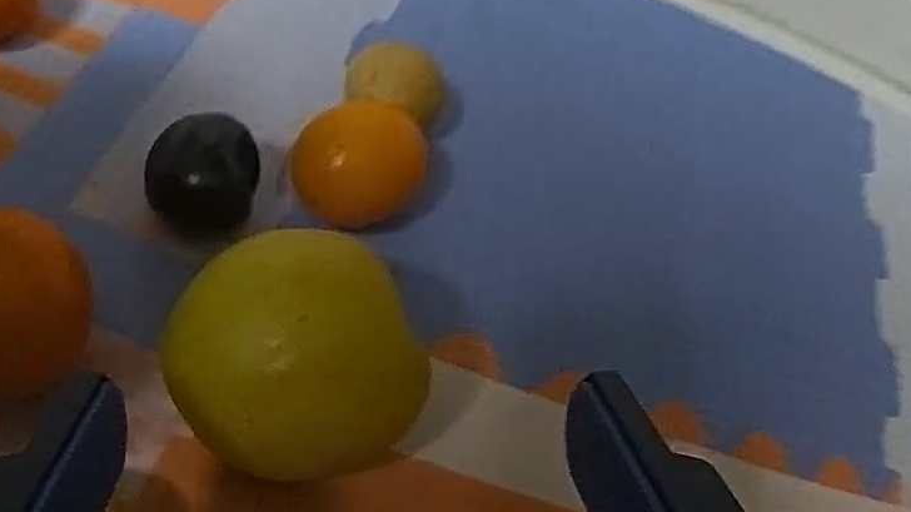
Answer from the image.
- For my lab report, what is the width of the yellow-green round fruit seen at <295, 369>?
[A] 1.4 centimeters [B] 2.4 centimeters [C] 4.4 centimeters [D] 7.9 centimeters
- C
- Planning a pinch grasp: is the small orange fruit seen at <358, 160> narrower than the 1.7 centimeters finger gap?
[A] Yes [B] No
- B
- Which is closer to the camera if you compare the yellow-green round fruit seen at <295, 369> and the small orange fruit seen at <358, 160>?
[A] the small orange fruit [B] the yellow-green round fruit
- B
